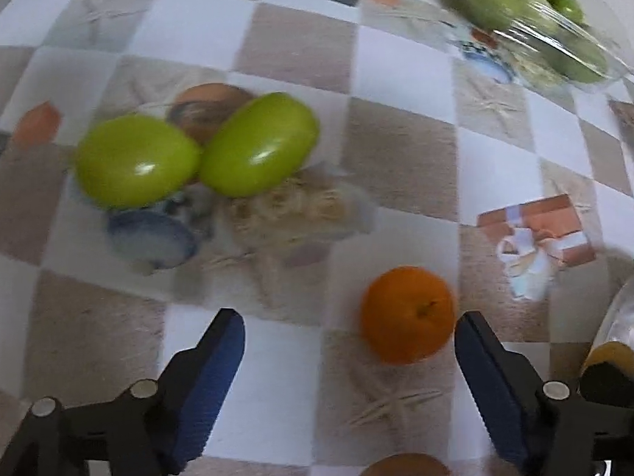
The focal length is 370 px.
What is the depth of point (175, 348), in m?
0.132
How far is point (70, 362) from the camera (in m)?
0.115
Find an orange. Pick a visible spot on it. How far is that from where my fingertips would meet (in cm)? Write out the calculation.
Where the fingertips would meet: at (345, 312), depth ≈ 13.1 cm
Orange: at (408, 306), depth ≈ 13.3 cm
Ahead = object depth - fingertip depth = 13.3 - 13.1 = 0.2 cm
Right of the fingertips ≈ 2.3 cm
Down from the fingertips ≈ -0.1 cm
Straight-line distance = √(ahead² + right² + down²) = √(0.2² + 2.3² + (-0.1)²) = 2.3 cm
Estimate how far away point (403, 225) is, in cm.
17.9
